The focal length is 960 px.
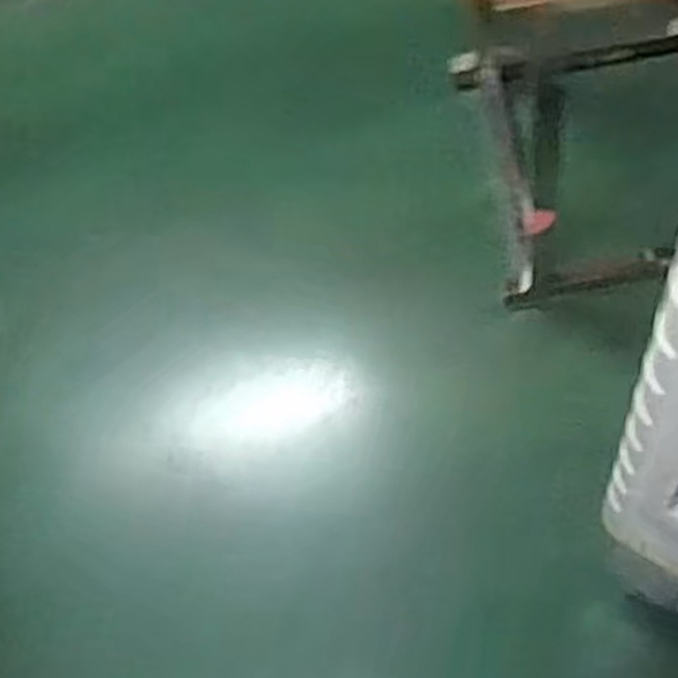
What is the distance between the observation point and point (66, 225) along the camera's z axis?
1.86 m

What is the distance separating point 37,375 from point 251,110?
0.62 metres

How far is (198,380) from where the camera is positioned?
5.794 ft

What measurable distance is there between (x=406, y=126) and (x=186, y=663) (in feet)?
3.30

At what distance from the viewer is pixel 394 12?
72.59 inches

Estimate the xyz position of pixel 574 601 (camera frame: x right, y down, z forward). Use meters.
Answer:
(0.362, 0.405, 1.417)

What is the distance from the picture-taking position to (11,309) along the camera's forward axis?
1.78 metres

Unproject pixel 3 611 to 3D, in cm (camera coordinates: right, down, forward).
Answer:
(-52.7, 43.8, 159.4)

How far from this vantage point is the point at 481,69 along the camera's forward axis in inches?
68.40

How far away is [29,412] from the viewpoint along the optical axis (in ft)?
5.68

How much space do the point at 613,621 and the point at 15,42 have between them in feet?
5.00

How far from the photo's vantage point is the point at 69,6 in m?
2.02

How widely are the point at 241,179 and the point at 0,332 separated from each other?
1.636 feet

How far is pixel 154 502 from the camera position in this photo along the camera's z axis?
168.2 cm

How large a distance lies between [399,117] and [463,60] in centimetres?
15.0

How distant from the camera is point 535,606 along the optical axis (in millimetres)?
1445

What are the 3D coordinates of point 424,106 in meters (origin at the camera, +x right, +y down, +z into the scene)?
(0.161, -0.413, 1.785)
